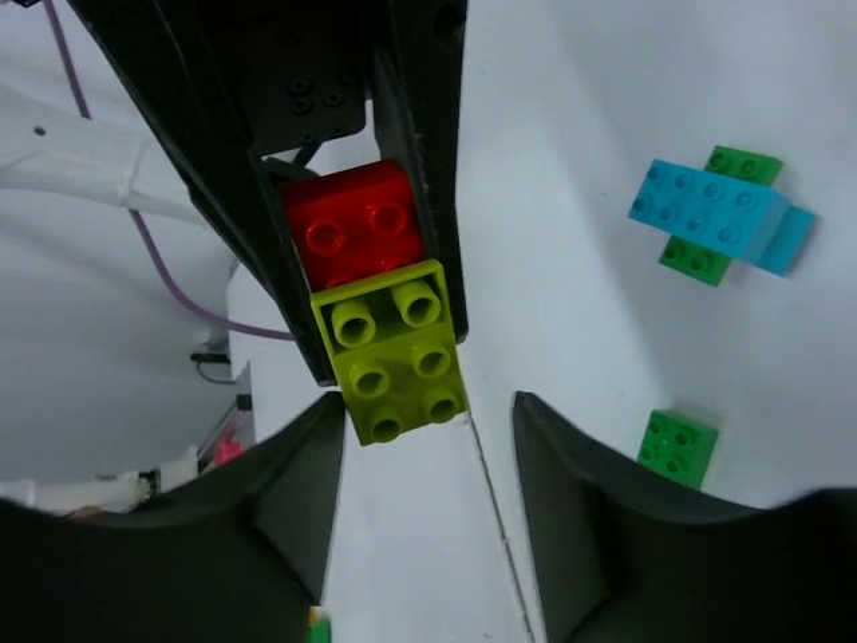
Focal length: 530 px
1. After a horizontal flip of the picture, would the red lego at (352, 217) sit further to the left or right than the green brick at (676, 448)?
Right.
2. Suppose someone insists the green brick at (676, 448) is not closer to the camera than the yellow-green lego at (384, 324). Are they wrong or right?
Right.
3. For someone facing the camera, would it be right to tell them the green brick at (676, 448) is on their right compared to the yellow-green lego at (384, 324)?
No.
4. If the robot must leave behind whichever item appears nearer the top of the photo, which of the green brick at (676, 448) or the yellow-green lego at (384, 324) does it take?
The green brick.
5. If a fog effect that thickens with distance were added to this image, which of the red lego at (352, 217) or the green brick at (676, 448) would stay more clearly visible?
The red lego.
